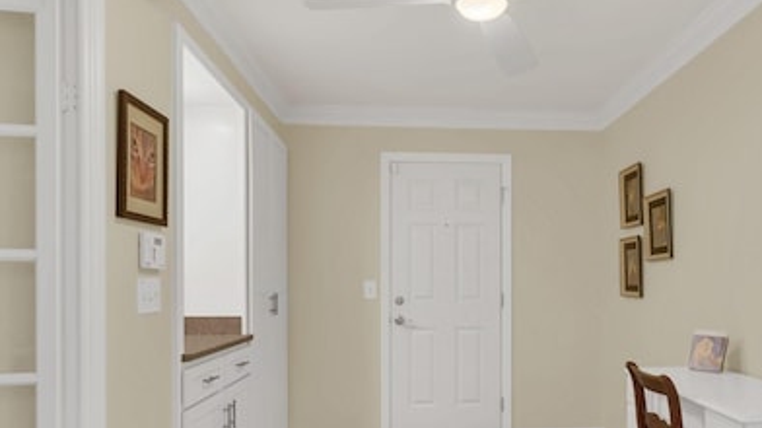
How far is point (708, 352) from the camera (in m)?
2.71
